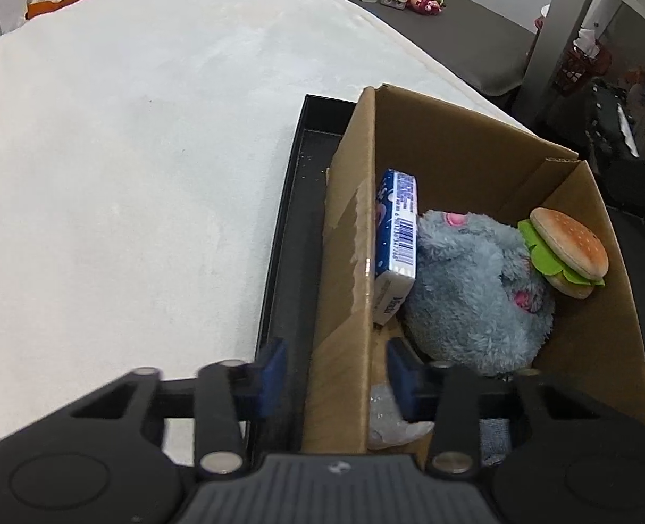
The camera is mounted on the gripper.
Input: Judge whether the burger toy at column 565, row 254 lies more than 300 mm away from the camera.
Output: No
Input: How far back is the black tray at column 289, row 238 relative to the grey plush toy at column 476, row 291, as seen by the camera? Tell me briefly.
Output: I'd say 74 mm.
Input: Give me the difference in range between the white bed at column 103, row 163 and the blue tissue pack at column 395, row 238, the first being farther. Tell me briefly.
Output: Looks like 70 mm.
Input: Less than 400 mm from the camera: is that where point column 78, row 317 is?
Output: Yes
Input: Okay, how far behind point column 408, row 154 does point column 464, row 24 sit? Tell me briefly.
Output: By about 376 mm.
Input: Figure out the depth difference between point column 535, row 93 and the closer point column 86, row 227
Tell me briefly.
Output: Point column 535, row 93 is farther by 293 mm.
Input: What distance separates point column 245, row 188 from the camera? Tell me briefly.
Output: Its depth is about 271 mm.
